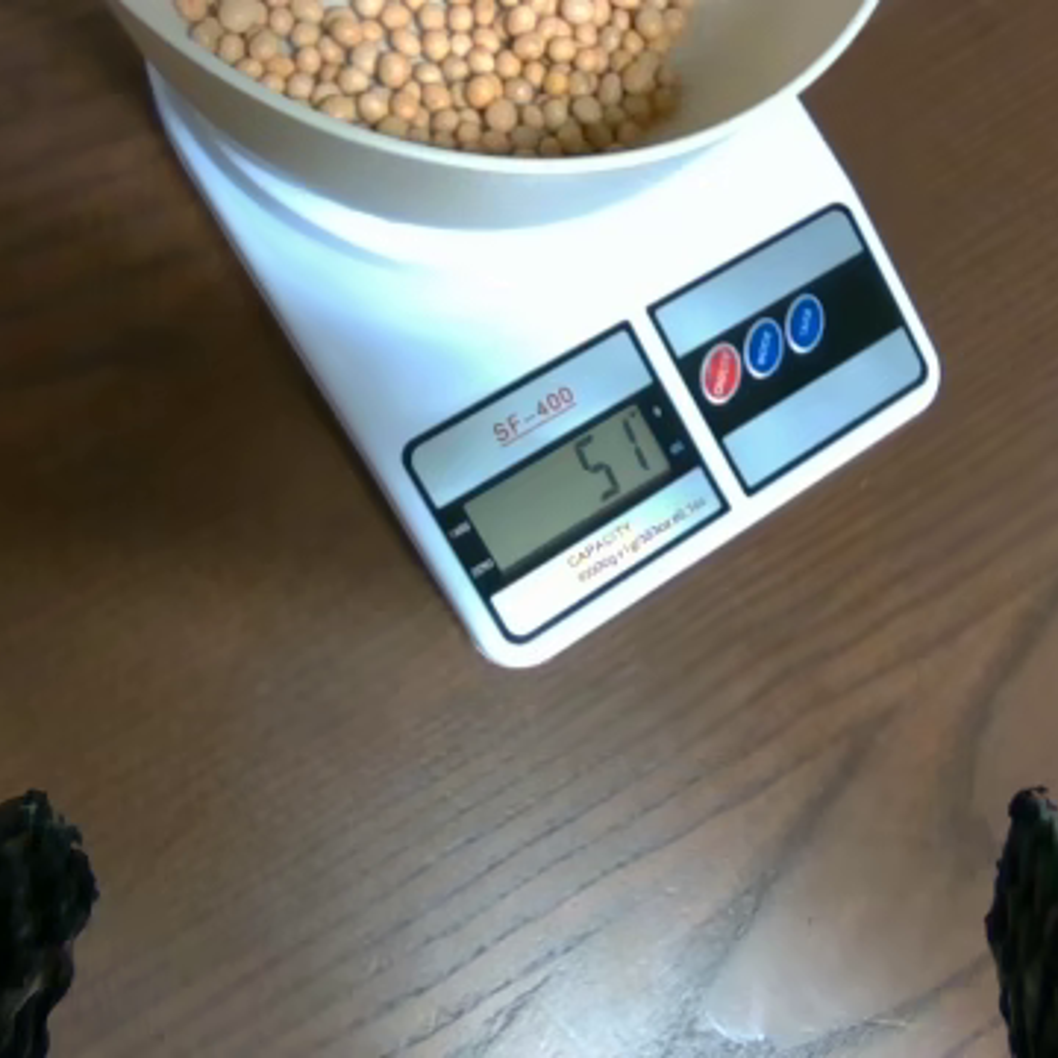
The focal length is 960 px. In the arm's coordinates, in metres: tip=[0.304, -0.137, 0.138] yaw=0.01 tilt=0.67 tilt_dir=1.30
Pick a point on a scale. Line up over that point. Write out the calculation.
Scale: at (609, 371)
Spot straight below the gripper: (414, 771)
Gap right in the picture ~ 0.043 m
Gap up in the picture ~ 0.098 m
Picture right, in the arm's axes = (cos(yaw), sin(yaw)) = (cos(0.01), sin(0.01)) = (1.000, 0.010)
Picture up, in the arm's axes = (-sin(yaw), cos(yaw)) = (-0.010, 1.000)
Move = gap right * picture right + gap up * picture up = 0.043 * (1.000, 0.010) + 0.098 * (-0.010, 1.000) = (0.042, 0.098) m
Target = tip + move = (0.304, -0.137) + (0.042, 0.098) = (0.346, -0.039) m
Distance to move = sqrt(0.042**2 + 0.098**2) = 0.107 m
Lined up before moving (within 0.02 m)? 0.107 >= 0.02, so no
